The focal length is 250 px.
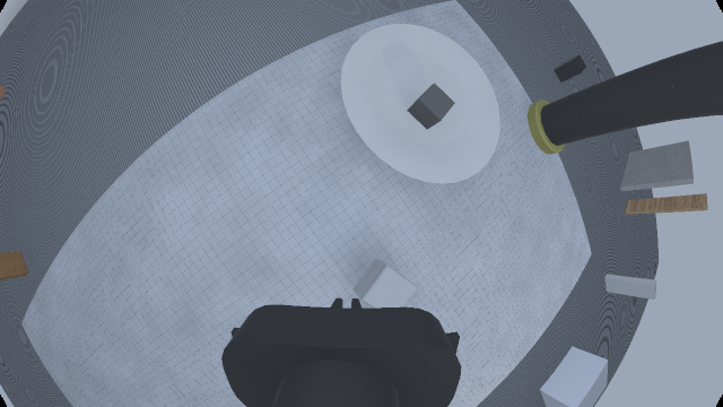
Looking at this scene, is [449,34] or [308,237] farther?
[449,34]

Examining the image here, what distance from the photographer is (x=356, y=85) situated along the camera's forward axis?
0.246 m

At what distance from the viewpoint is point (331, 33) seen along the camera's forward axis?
104.8 centimetres

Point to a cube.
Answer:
(430, 106)

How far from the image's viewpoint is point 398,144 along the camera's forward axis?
255mm

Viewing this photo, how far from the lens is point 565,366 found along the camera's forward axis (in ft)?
4.252

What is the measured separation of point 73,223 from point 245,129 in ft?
4.657

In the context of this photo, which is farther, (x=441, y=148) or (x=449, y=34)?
(x=449, y=34)

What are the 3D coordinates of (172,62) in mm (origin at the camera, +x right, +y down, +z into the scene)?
(-913, -679, 853)

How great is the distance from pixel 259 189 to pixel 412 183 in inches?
6.22

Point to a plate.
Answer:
[398, 81]

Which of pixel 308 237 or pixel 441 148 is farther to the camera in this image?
pixel 441 148

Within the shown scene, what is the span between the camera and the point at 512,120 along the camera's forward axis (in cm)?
31.4

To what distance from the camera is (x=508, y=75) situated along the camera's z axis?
1.056 feet

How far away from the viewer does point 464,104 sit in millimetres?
288

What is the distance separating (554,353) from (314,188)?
223.9 centimetres

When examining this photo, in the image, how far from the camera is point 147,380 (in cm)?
17.8

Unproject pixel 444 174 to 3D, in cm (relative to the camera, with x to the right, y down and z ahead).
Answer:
(8.9, -3.1, 26.2)

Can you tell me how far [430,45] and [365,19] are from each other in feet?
3.679

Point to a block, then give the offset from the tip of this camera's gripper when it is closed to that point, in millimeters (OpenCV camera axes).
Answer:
[384,286], offset (30, 1, 43)
